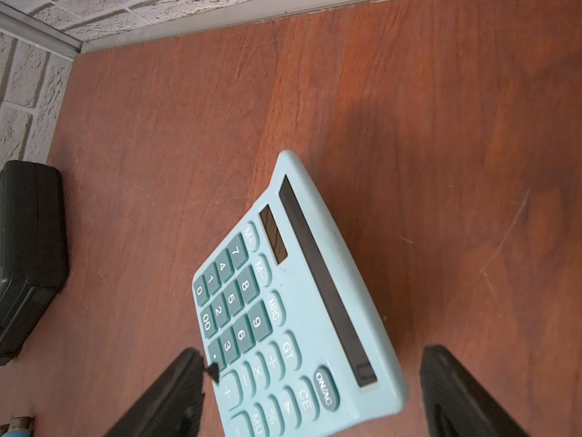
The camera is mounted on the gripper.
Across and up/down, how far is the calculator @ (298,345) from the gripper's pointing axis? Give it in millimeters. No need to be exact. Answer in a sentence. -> It's 8 millimeters left and 28 millimeters down in the gripper's frame.
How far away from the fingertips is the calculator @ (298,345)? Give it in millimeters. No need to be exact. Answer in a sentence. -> The calculator is 41 millimeters away.
